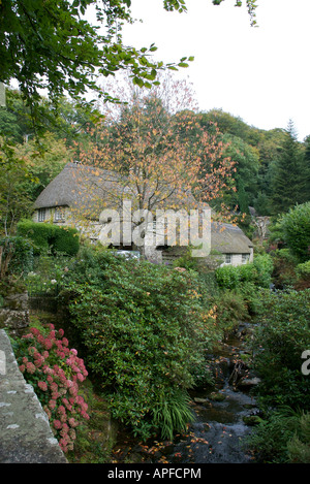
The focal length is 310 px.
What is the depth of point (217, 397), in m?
6.848
